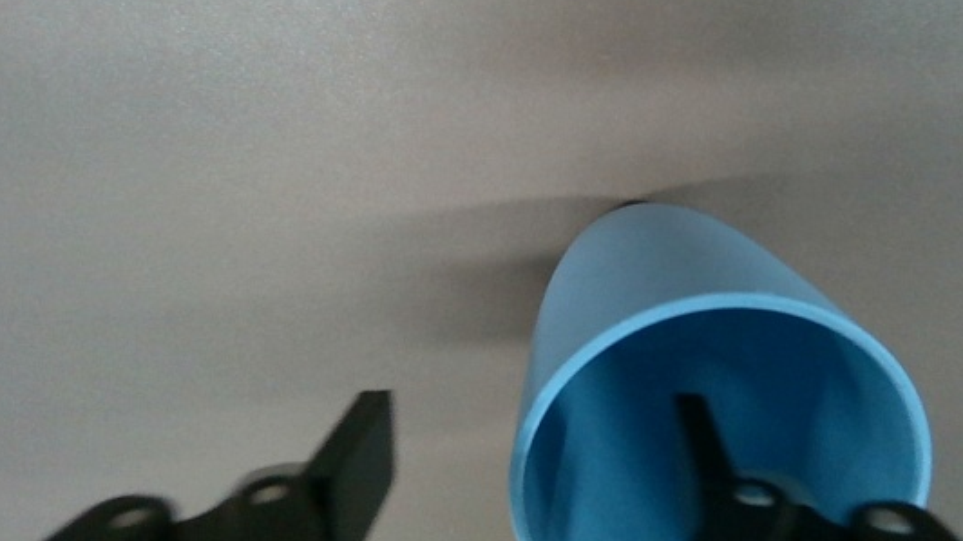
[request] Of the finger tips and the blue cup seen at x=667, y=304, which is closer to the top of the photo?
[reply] The blue cup seen at x=667, y=304 is nearer the top of the photo than the finger tips.
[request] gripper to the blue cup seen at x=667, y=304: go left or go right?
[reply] Right, I think.
